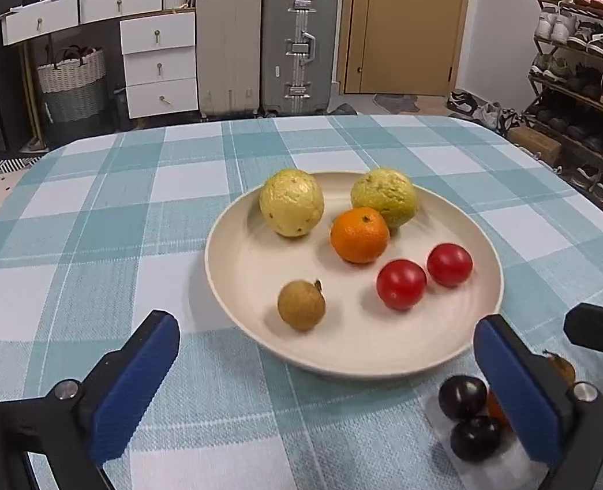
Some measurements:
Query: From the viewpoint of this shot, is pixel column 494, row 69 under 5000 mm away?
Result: Yes
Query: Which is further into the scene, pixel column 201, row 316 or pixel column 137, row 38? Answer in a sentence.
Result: I think pixel column 137, row 38.
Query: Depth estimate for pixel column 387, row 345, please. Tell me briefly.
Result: Looks like 231 mm.
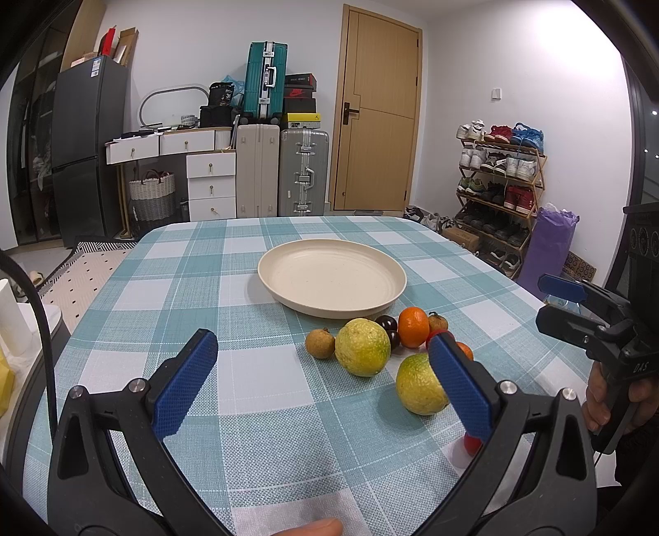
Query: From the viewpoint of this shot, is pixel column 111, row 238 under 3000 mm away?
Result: Yes
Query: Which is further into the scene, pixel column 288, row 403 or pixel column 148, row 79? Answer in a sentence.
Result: I think pixel column 148, row 79.
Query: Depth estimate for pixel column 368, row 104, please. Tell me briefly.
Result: Looks like 2307 mm.
